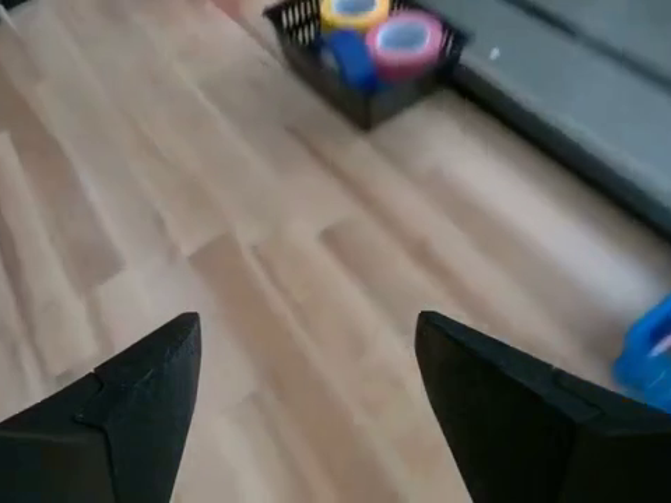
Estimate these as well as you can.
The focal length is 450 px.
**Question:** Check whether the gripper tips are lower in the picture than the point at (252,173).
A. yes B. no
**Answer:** A. yes

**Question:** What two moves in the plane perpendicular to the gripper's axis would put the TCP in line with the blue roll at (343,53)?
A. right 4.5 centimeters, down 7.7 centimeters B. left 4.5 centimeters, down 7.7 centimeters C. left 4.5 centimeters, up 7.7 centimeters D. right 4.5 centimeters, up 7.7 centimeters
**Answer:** D. right 4.5 centimeters, up 7.7 centimeters

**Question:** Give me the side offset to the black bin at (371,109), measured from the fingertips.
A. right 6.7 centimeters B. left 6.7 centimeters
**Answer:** A. right 6.7 centimeters

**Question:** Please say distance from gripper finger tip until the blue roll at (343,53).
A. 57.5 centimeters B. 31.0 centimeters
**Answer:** B. 31.0 centimeters

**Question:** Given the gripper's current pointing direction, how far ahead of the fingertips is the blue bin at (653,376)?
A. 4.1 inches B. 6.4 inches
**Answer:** A. 4.1 inches

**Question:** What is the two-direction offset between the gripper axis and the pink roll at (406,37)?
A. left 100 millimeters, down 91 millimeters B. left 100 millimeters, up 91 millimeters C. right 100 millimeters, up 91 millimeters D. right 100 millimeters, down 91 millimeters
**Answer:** C. right 100 millimeters, up 91 millimeters

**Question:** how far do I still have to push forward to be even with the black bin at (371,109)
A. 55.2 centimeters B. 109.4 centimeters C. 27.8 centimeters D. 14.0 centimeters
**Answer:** C. 27.8 centimeters

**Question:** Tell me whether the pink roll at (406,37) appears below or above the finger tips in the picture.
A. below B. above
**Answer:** B. above

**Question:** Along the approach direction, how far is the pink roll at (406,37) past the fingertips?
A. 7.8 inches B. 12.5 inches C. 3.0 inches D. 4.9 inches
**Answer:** B. 12.5 inches

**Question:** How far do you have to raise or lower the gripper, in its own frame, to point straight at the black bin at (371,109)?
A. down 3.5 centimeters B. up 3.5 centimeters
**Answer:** B. up 3.5 centimeters

